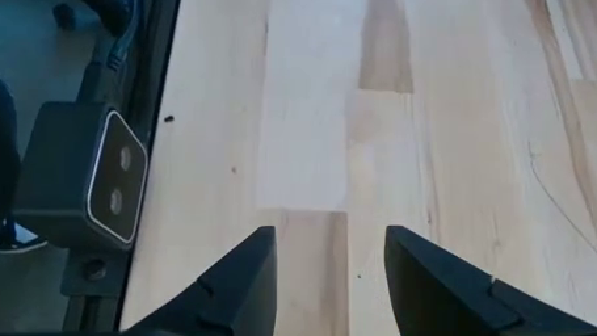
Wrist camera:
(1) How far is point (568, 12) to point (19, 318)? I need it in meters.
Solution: 1.08 metres
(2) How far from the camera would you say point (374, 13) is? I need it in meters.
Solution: 0.25 metres
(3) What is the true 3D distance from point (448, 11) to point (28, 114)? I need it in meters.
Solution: 1.17 metres
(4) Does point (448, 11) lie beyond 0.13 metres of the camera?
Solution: yes
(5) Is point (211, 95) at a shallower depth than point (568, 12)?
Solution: yes
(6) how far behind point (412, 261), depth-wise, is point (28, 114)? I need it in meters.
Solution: 1.03 metres
